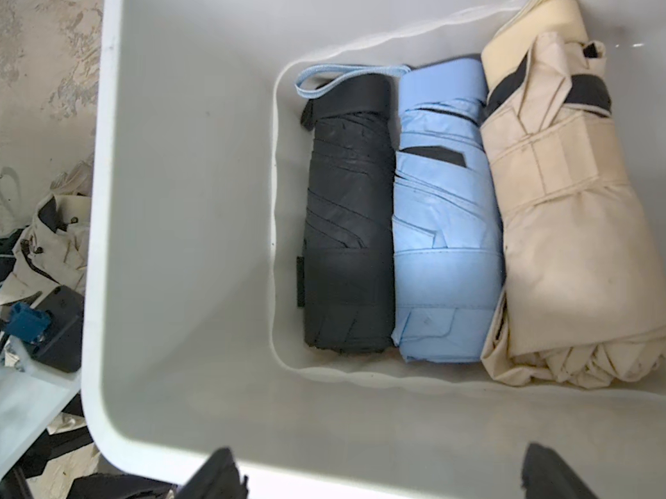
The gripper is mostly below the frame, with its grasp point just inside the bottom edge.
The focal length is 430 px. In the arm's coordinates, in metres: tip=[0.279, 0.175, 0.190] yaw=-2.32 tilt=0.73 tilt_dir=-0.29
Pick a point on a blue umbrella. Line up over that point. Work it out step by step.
Blue umbrella: at (447, 222)
Going straight down, the gripper lands at: (476, 390)
Offset right in the image: about -0.014 m
Offset up in the image: about 0.078 m
Image right, in the arm's axes = (cos(yaw), sin(yaw)) = (cos(-2.32), sin(-2.32)) = (-0.681, -0.732)
Image up, in the arm's axes = (-sin(yaw), cos(yaw)) = (0.732, -0.681)
Move = offset right * image right + offset up * image up = -0.014 * (-0.681, -0.732) + 0.078 * (0.732, -0.681) = (0.067, -0.043) m
Goal = tip + move = (0.279, 0.175) + (0.067, -0.043) = (0.346, 0.132) m
Distance to move = sqrt(0.067^2 + (-0.043)^2) = 0.080 m
Lined up already (within 0.02 m)? 0.080 >= 0.02, so no
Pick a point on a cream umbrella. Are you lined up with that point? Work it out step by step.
Cream umbrella: at (572, 222)
Going straight down, the gripper lands at: (476, 390)
Offset right in the image: about 0.047 m
Offset up in the image: about 0.073 m
Image right, in the arm's axes = (cos(yaw), sin(yaw)) = (cos(-2.32), sin(-2.32)) = (-0.681, -0.732)
Image up, in the arm's axes = (-sin(yaw), cos(yaw)) = (0.732, -0.681)
Move = offset right * image right + offset up * image up = 0.047 * (-0.681, -0.732) + 0.073 * (0.732, -0.681) = (0.021, -0.084) m
Goal = tip + move = (0.279, 0.175) + (0.021, -0.084) = (0.300, 0.091) m
Distance to move = sqrt(0.021^2 + (-0.084)^2) = 0.087 m
Lined up (within 0.02 m)? 0.087 >= 0.02, so no
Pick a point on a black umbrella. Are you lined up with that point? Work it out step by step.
Black umbrella: at (347, 222)
Going straight down, the gripper lands at: (476, 390)
Offset right in the image: about -0.075 m
Offset up in the image: about 0.083 m
Image right, in the arm's axes = (cos(yaw), sin(yaw)) = (cos(-2.32), sin(-2.32)) = (-0.681, -0.732)
Image up, in the arm's axes = (-sin(yaw), cos(yaw)) = (0.732, -0.681)
Move = offset right * image right + offset up * image up = -0.075 * (-0.681, -0.732) + 0.083 * (0.732, -0.681) = (0.112, -0.002) m
Goal = tip + move = (0.279, 0.175) + (0.112, -0.002) = (0.391, 0.173) m
Distance to move = sqrt(0.112^2 + (-0.002)^2) = 0.112 m
Lined up (within 0.02 m)? 0.112 >= 0.02, so no
